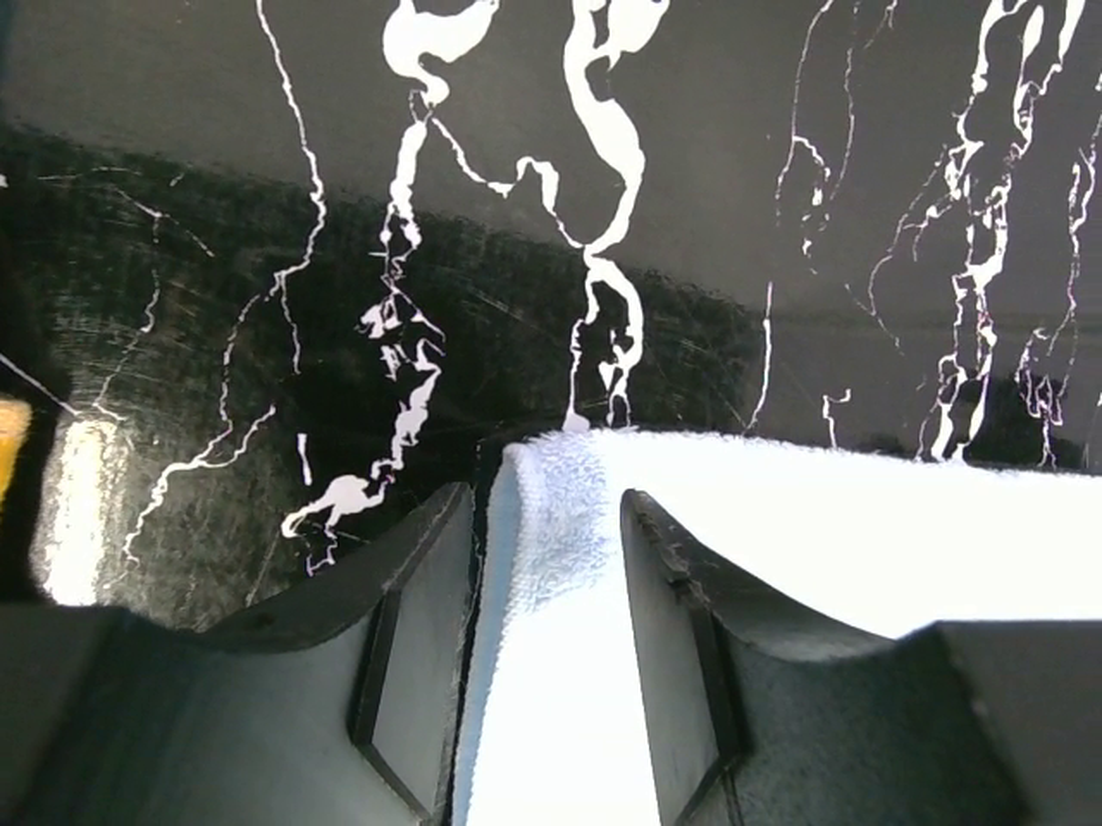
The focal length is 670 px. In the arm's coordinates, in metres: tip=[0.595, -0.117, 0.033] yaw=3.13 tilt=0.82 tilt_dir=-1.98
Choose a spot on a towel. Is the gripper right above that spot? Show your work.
Towel: at (892, 546)
Spot straight below the gripper: (537, 501)
Gap right in the image ≈ 0.114 m
Gap up in the image ≈ -0.023 m
Image right, in the arm's axes = (cos(yaw), sin(yaw)) = (cos(3.13), sin(3.13)) = (-1.000, 0.012)
Image up, in the arm's axes = (-sin(yaw), cos(yaw)) = (-0.012, -1.000)
Move = gap right · image right + gap up · image up = 0.114 · (-1.000, 0.012) + (-0.023) · (-0.012, -1.000) = (-0.114, 0.024) m
New position = tip + move = (0.595, -0.117) + (-0.114, 0.024) = (0.481, -0.093) m
Length of the move = √((-0.114)² + 0.024²) = 0.116 m
Lined up (within 0.02 m)? 0.116 ≥ 0.02, so no
